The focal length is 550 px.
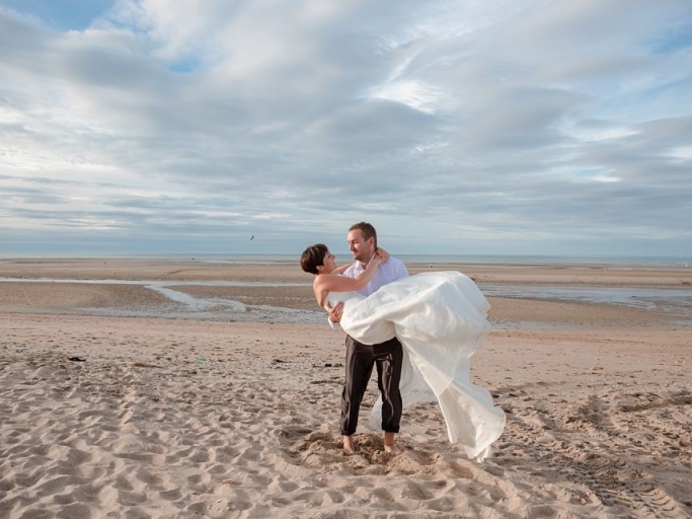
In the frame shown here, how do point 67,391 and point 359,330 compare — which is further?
point 67,391

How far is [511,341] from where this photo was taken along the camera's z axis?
534 inches

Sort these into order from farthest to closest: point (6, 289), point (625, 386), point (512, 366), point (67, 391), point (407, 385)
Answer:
point (6, 289) → point (512, 366) → point (625, 386) → point (67, 391) → point (407, 385)

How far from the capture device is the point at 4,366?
7985 mm

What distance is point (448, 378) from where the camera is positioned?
4.51m

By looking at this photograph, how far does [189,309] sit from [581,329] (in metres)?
13.7

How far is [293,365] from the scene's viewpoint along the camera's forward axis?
9.85 m

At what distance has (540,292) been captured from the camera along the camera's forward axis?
28.7 metres

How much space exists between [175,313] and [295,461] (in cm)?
1574

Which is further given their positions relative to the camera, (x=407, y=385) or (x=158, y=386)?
(x=158, y=386)

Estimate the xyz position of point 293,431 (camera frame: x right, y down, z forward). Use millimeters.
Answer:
(-565, 1844, 5874)

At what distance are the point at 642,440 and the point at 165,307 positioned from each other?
1855cm

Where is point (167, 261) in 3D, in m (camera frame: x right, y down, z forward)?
(-23.62, 0.22, 72.66)

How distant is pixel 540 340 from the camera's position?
45.3 ft

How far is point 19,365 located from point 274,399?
398cm

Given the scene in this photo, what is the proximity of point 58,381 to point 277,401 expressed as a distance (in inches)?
117

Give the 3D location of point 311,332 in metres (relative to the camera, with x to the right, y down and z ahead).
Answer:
(-0.94, 2.00, 14.89)

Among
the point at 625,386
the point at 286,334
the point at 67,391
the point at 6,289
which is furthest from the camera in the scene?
the point at 6,289

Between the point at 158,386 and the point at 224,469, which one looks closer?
the point at 224,469

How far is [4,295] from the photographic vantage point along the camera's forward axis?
24.2m

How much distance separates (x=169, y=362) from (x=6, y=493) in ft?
18.0

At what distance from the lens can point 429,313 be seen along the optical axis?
447 centimetres

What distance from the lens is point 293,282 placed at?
33.9m
